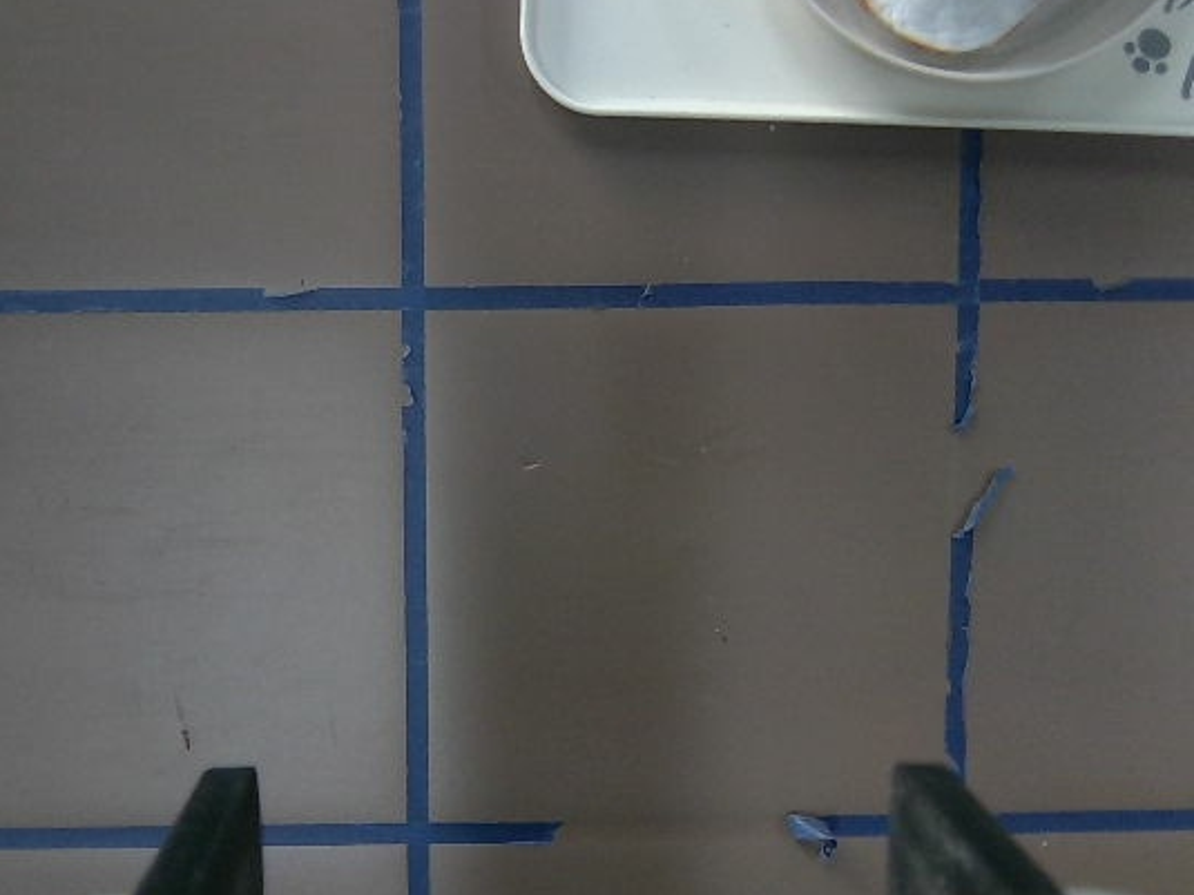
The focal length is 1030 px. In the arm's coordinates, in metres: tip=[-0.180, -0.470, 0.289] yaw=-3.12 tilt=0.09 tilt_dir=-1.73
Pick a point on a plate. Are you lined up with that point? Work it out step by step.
Plate: at (927, 63)
Going straight down, the gripper lands at: (509, 537)
Offset right in the picture ≈ 0.180 m
Offset up in the picture ≈ 0.198 m
Picture right, in the arm's axes = (cos(yaw), sin(yaw)) = (cos(-3.12), sin(-3.12)) = (-1.000, -0.022)
Picture up, in the arm's axes = (-sin(yaw), cos(yaw)) = (0.022, -1.000)
Move = offset right · picture right + offset up · picture up = 0.180 · (-1.000, -0.022) + 0.198 · (0.022, -1.000) = (-0.176, -0.202) m
Target = tip + move = (-0.180, -0.470) + (-0.176, -0.202) = (-0.356, -0.672) m
Length of the move = √((-0.176)² + (-0.202)²) = 0.268 m
Lined up (within 0.02 m)? 0.268 ≥ 0.02, so no
